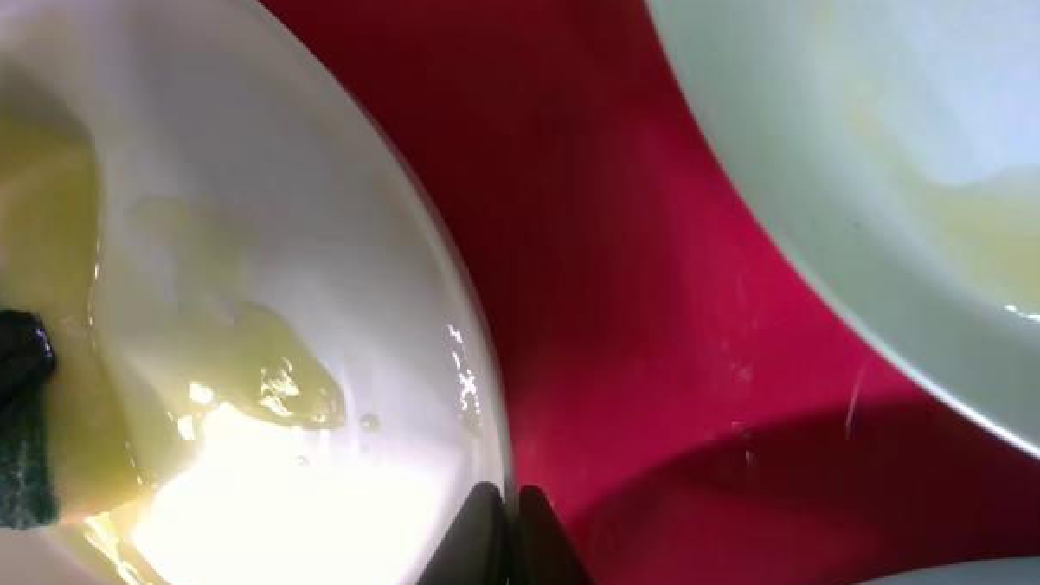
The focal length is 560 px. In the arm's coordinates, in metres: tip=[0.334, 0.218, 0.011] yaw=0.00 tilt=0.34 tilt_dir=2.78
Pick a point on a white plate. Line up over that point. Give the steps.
White plate: at (224, 125)
Going straight down, the gripper lands at: (528, 464)
Offset right in the image ≈ -0.059 m
Offset up in the image ≈ 0.062 m
Image right, in the arm's axes = (cos(yaw), sin(yaw)) = (cos(0.00), sin(0.00)) = (1.000, 0.000)
Image up, in the arm's axes = (-sin(yaw), cos(yaw)) = (0.000, 1.000)
Move = offset right · image right + offset up · image up = -0.059 · (1.000, 0.000) + 0.062 · (0.000, 1.000) = (-0.059, 0.062) m
Goal = tip + move = (0.334, 0.218) + (-0.059, 0.062) = (0.275, 0.280) m
Length of the move = √((-0.059)² + 0.062²) = 0.086 m
Lined up to begin with (within 0.02 m)? 0.086 ≥ 0.02, so no
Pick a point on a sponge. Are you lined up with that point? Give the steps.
Sponge: at (51, 473)
Going straight down, the gripper lands at: (528, 464)
Offset right in the image ≈ -0.123 m
Offset up in the image ≈ -0.023 m
Image right, in the arm's axes = (cos(yaw), sin(yaw)) = (cos(0.00), sin(0.00)) = (1.000, 0.000)
Image up, in the arm's axes = (-sin(yaw), cos(yaw)) = (0.000, 1.000)
Move = offset right · image right + offset up · image up = -0.123 · (1.000, 0.000) + (-0.023) · (0.000, 1.000) = (-0.123, -0.023) m
Goal = tip + move = (0.334, 0.218) + (-0.123, -0.023) = (0.211, 0.195) m
Length of the move = √((-0.123)² + (-0.023)²) = 0.125 m
Lined up (within 0.02 m)? 0.125 ≥ 0.02, so no
